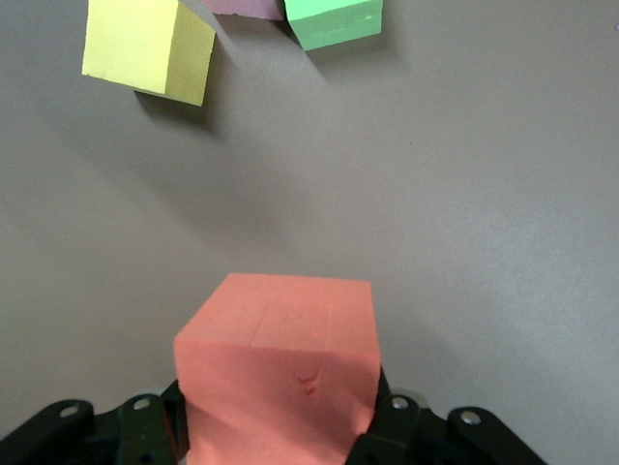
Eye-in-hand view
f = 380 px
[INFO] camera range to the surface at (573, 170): 11.2 in
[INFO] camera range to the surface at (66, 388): 15.3 in
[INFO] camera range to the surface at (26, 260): 14.3 in
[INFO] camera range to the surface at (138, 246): 13.6 in
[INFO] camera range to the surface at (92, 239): 13.8 in
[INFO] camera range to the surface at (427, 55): 11.1 in
